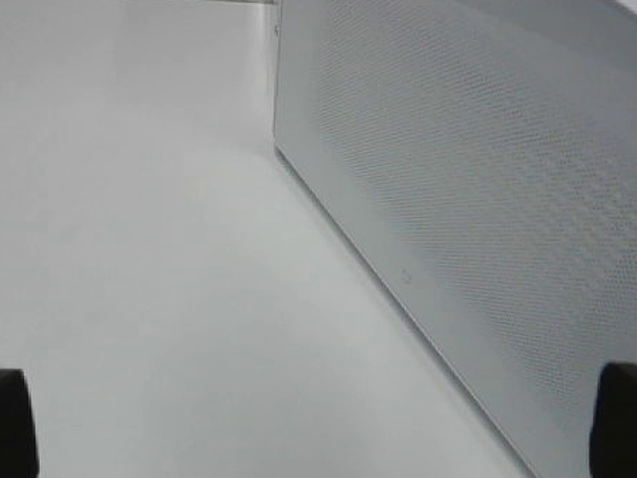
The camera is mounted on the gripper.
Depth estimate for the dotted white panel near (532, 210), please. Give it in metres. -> 0.307
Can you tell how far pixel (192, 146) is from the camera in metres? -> 0.538
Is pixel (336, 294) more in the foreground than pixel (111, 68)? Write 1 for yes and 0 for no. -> 1
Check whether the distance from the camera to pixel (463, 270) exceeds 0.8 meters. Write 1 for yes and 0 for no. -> 0
